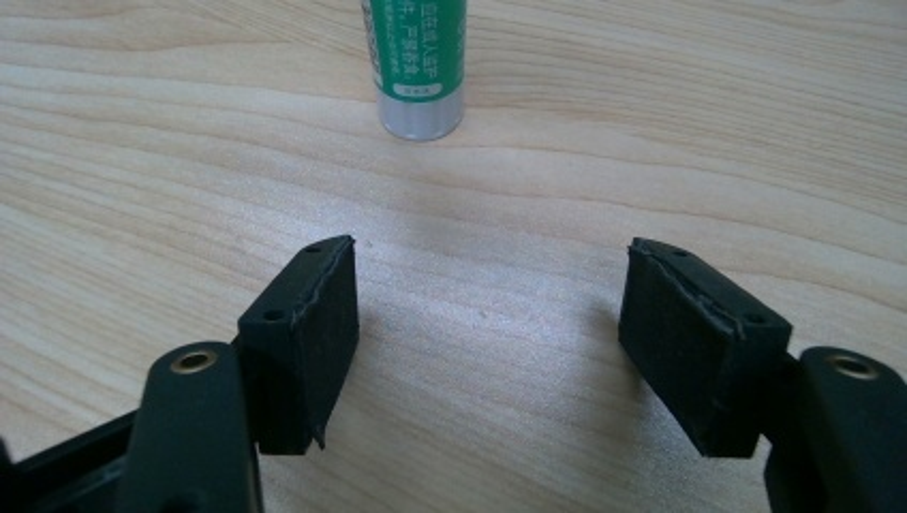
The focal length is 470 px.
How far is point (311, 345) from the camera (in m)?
0.068
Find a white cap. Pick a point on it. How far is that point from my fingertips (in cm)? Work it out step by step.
Where the fingertips would meet: pixel (489, 283), depth ~ 11.2 cm
White cap: pixel (418, 122), depth ~ 12.7 cm
Ahead = object depth - fingertip depth = 12.7 - 11.2 = 1.5 cm
Right of the fingertips ~ -1.8 cm
Down from the fingertips ~ -4.3 cm
Total distance = sqrt(ahead**2 + right**2 + down**2) = sqrt(1.5**2 + (-1.8)**2 + (-4.3)**2) = 4.9 cm
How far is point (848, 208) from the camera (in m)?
0.123
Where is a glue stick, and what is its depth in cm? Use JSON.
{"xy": [418, 26], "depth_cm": 10.3}
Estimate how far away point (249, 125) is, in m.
0.136
